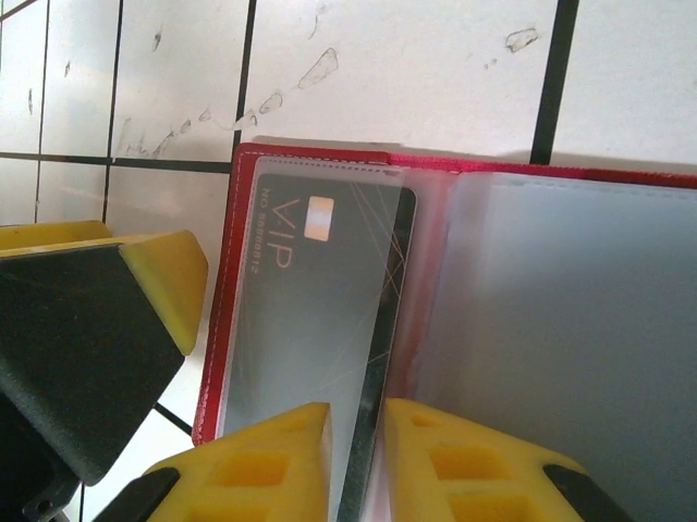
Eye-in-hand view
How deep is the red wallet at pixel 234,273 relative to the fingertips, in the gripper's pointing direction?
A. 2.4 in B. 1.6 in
A
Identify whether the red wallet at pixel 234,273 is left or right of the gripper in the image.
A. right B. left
B
